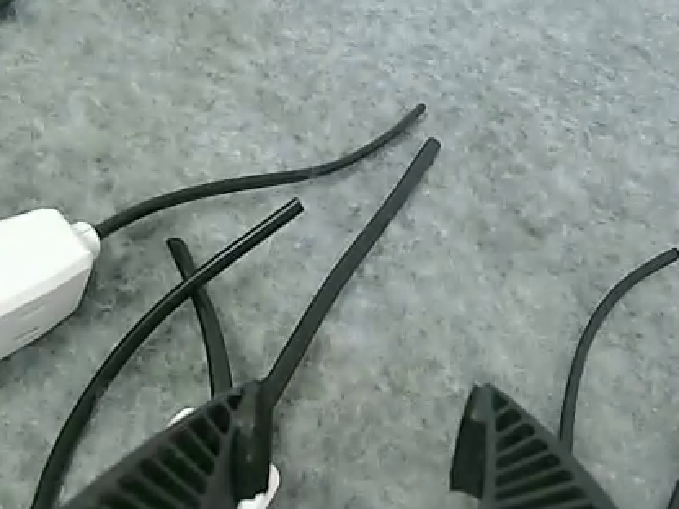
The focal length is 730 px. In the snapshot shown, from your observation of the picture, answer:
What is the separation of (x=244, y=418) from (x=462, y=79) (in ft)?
0.695

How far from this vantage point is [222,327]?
20.2cm

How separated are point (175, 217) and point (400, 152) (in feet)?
0.283

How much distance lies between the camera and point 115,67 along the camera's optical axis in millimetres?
240

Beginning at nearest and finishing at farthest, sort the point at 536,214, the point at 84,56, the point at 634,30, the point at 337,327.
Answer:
the point at 337,327 → the point at 84,56 → the point at 536,214 → the point at 634,30

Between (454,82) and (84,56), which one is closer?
(84,56)

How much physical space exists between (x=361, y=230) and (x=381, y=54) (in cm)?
8.5

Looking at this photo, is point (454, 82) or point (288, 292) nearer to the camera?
point (288, 292)

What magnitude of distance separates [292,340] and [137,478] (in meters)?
0.101

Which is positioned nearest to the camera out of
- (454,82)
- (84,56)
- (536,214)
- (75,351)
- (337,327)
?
(75,351)

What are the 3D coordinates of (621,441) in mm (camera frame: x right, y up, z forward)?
(85, -56, 223)

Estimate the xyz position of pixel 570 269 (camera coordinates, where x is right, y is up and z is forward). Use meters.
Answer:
(0.080, -0.005, 0.255)

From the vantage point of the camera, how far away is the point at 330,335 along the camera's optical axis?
211 millimetres

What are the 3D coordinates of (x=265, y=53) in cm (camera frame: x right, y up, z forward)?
(-2.7, 7.2, 26.6)

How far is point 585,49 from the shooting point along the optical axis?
0.329m

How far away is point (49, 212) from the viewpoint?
0.176 m

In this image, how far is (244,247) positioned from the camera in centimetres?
20.5

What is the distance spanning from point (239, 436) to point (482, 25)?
0.251m

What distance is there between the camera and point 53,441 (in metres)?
0.173

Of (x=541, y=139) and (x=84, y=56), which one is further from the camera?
(x=541, y=139)

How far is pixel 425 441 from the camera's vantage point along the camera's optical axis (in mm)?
203

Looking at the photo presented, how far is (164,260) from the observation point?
0.682ft

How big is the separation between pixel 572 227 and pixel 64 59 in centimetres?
18.2
